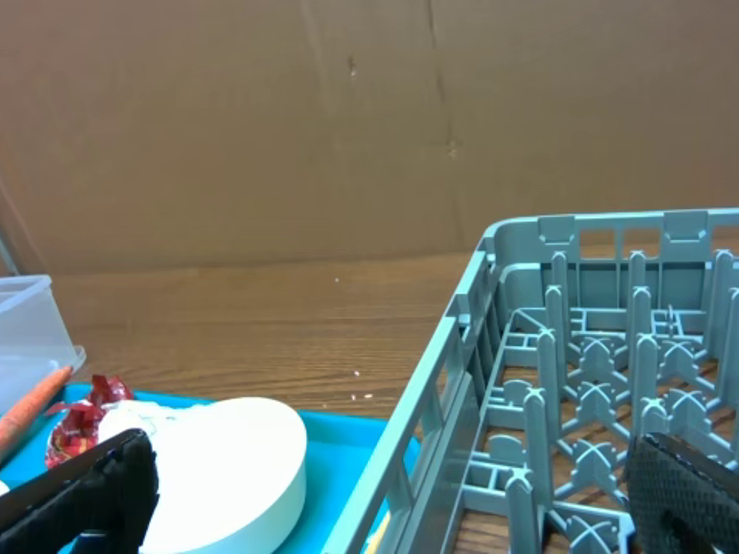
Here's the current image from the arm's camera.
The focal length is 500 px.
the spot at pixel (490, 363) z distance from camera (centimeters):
37.4
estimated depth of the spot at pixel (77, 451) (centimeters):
39.3
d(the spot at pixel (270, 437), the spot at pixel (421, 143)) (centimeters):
40.1
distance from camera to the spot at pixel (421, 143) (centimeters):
59.5
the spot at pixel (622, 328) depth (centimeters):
40.5
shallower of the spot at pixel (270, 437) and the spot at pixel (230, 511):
spot at pixel (230, 511)
